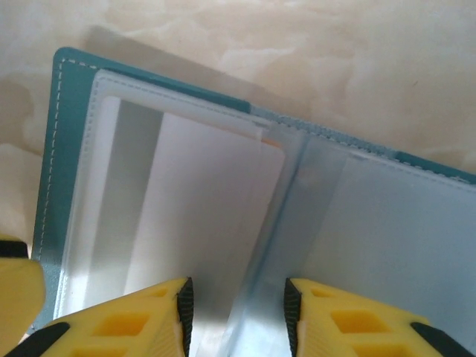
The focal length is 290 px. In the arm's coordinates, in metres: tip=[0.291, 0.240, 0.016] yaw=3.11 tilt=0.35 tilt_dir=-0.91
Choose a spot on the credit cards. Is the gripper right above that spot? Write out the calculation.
Credit cards: pixel (249, 167)
Going straight down, the gripper lands at: (240, 292)
Gap right in the image ≈ 0.003 m
Gap up in the image ≈ 0.040 m
Image right, in the arm's axes = (cos(yaw), sin(yaw)) = (cos(3.11), sin(3.11)) = (-1.000, 0.032)
Image up, in the arm's axes = (-sin(yaw), cos(yaw)) = (-0.032, -1.000)
Move = gap right · image right + gap up · image up = 0.003 · (-1.000, 0.032) + 0.040 · (-0.032, -1.000) = (-0.004, -0.040) m
New position = tip + move = (0.291, 0.240) + (-0.004, -0.040) = (0.287, 0.200) m
Length of the move = √((-0.004)² + (-0.040)²) = 0.040 m
Lined up (within 0.02 m)? 0.040 ≥ 0.02, so no
